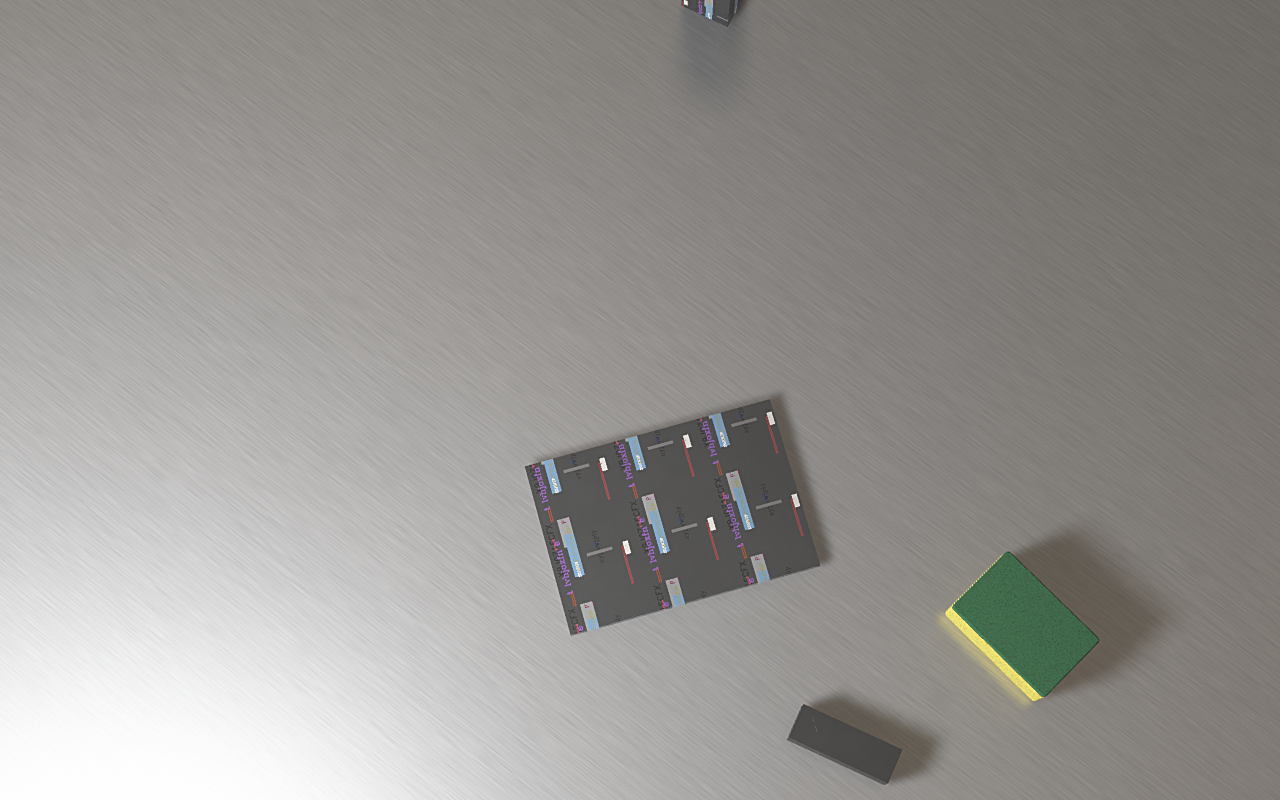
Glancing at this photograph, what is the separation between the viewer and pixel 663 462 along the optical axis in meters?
1.52

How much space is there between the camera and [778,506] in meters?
1.51

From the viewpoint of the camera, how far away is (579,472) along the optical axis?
1.52 meters

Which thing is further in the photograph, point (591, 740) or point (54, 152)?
point (54, 152)

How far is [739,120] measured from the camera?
5.231 feet

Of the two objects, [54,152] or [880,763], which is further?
[54,152]

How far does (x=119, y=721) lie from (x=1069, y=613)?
0.71m

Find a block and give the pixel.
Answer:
(844, 744)

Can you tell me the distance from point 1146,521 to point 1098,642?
0.12m

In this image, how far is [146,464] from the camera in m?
1.53

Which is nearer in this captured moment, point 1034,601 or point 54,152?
point 1034,601

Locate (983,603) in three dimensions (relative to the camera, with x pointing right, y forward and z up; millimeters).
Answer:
(254, 1459, -151)

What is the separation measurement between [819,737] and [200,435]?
53.0 centimetres

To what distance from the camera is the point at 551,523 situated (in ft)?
4.95

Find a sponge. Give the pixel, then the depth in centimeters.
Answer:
[1022, 627], 145.5 centimeters

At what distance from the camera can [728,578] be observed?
4.909 ft

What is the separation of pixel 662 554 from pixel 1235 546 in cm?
43.9

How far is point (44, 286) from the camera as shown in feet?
5.13

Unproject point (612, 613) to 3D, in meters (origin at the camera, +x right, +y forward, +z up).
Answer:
(-0.021, 1.490, -0.162)
